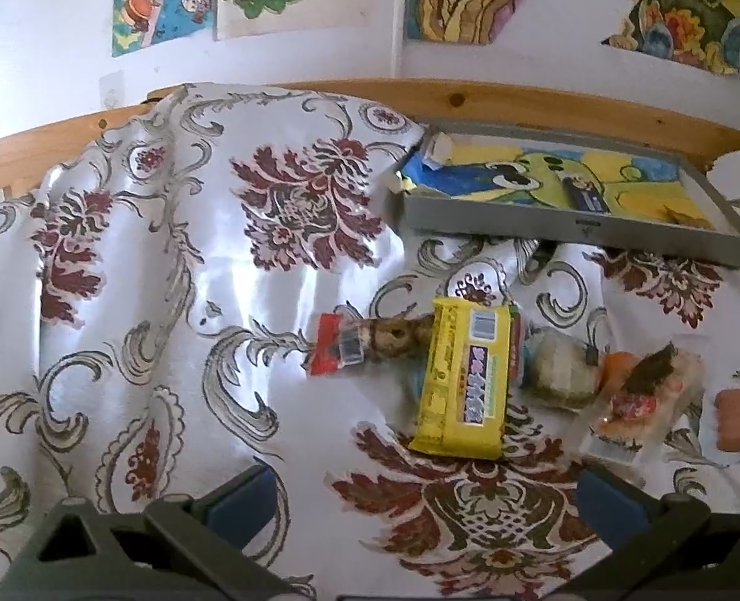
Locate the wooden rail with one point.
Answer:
(551, 107)

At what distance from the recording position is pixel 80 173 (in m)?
0.375

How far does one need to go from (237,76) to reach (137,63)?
8.91 inches

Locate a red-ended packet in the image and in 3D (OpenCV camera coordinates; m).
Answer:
(355,344), at (-0.010, 0.030, 0.319)

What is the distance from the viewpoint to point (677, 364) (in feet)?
0.884

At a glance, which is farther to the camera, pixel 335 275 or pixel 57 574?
pixel 335 275

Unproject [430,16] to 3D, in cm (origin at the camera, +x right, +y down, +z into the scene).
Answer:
(7.5, -42.4, 59.9)

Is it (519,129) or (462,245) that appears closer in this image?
(462,245)

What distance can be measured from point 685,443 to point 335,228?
1.072ft

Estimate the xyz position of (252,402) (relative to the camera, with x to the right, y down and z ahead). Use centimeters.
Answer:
(-6.8, 5.7, 26.0)

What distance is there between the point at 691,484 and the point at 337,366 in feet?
0.773

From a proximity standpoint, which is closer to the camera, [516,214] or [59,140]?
[516,214]

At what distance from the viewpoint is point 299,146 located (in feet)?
1.526

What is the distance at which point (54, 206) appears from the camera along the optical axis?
33.8 cm

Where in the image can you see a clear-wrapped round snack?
[558,368]

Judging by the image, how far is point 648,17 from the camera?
0.517 meters

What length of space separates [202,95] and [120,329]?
32.4 cm

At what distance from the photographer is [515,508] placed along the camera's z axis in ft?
0.705

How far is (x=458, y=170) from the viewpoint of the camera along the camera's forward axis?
54.1 cm

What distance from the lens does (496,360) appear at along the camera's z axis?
0.281 m

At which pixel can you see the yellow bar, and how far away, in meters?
(466, 384), 0.274 meters
